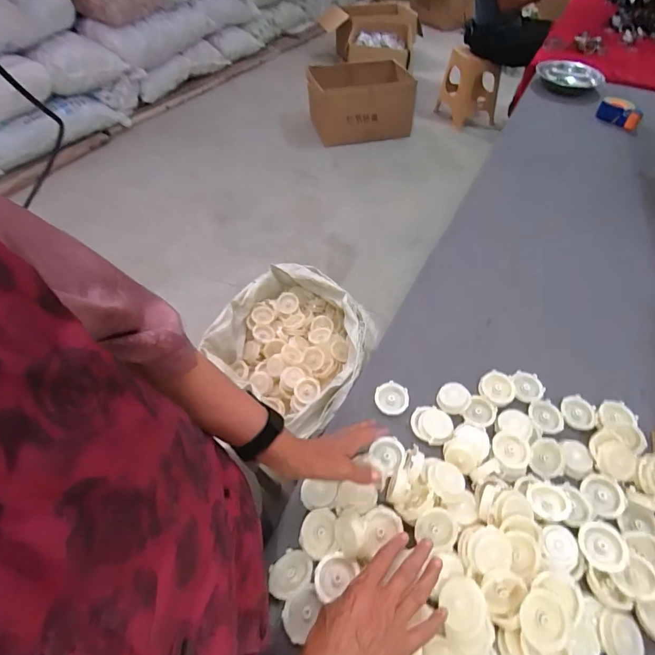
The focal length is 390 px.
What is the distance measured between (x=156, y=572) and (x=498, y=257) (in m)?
1.501

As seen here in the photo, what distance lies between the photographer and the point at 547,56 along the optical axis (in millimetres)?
1598

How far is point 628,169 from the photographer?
1141mm

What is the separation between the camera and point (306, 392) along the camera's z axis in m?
0.908

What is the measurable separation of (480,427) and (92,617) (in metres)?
0.572

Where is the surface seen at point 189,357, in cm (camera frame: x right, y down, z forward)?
(-13.1, 2.5, 39.6)

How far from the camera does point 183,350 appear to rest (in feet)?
1.254

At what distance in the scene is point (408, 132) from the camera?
2.556 meters

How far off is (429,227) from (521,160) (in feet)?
1.970

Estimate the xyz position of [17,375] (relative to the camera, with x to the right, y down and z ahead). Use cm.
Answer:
(-12.5, 1.8, 17.4)

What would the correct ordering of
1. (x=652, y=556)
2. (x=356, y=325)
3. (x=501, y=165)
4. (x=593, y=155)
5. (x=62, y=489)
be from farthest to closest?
(x=501, y=165) → (x=593, y=155) → (x=356, y=325) → (x=652, y=556) → (x=62, y=489)

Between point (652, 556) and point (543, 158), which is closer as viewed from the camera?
point (652, 556)

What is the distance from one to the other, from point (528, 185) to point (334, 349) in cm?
105.1

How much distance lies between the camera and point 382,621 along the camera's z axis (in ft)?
1.334

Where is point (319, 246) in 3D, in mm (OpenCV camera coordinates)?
(-26, -388, 1770)

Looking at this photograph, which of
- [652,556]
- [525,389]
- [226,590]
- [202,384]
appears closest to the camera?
[226,590]

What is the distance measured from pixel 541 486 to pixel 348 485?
291mm

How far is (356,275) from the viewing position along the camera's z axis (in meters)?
1.736

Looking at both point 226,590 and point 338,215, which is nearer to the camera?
point 226,590

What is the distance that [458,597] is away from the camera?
48.1 cm

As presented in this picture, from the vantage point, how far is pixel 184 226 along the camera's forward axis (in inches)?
83.87

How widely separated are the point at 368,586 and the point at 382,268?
4.695 feet

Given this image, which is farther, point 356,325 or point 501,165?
point 501,165
